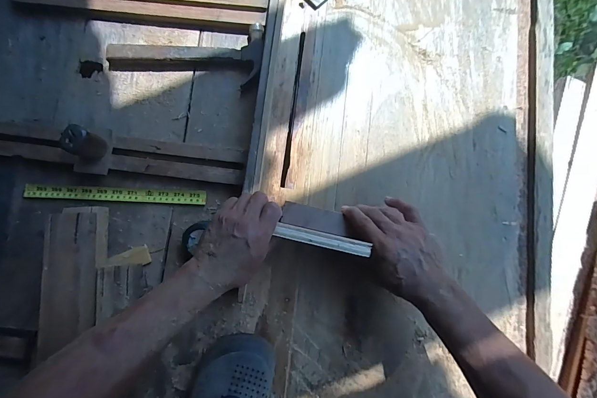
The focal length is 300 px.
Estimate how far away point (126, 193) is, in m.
0.499
